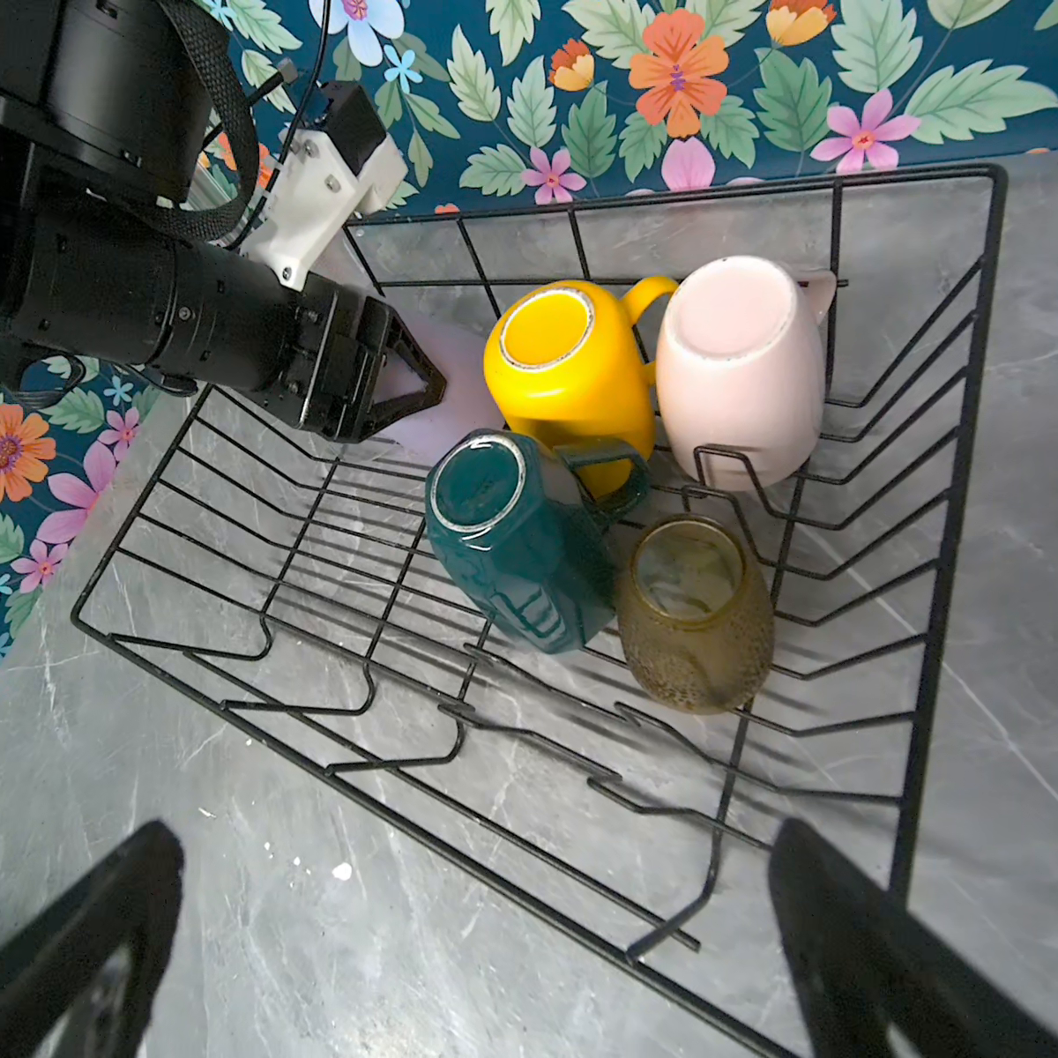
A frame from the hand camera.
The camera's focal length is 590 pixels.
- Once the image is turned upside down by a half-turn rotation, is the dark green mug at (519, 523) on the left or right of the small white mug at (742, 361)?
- right
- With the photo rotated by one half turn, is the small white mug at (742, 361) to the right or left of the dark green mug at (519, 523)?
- left
